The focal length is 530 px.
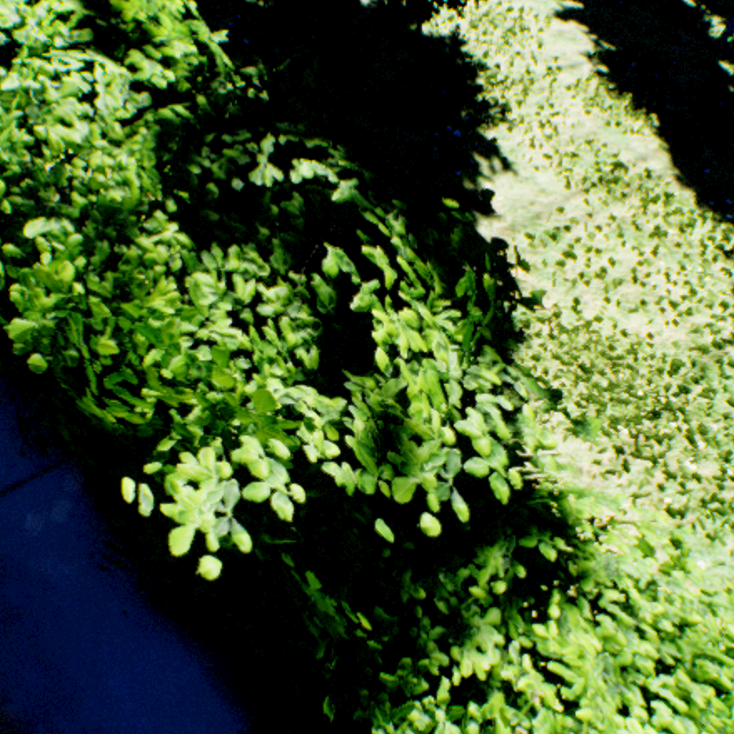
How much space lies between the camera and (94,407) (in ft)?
6.04

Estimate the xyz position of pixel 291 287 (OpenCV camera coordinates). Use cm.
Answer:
(-30, -31, 220)

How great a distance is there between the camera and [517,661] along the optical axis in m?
1.73

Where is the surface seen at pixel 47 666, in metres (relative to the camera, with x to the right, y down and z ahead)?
(-1.84, 1.74, 2.99)

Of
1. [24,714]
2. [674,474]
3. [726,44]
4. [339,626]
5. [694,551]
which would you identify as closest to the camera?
[339,626]

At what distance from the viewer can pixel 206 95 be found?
2891 millimetres

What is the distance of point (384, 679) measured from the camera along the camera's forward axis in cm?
165

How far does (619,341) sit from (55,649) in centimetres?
570

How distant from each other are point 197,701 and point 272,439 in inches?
92.4

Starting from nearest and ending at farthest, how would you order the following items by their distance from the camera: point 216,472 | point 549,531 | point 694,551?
point 216,472 < point 549,531 < point 694,551

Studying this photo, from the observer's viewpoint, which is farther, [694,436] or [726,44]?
[726,44]

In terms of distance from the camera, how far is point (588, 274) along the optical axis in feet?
20.7

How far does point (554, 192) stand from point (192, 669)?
6901mm

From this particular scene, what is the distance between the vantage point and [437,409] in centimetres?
169

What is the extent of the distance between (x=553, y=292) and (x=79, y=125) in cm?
505

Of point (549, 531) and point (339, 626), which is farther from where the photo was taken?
point (549, 531)

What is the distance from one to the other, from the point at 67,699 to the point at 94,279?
2656 mm

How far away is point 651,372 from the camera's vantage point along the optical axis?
5565 mm

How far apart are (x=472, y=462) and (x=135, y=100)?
2.18 meters

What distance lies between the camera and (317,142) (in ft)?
7.58

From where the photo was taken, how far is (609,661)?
5.90 feet

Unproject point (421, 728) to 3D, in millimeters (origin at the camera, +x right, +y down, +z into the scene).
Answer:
(173, 1148, 1604)

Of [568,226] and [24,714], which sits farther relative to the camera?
[568,226]
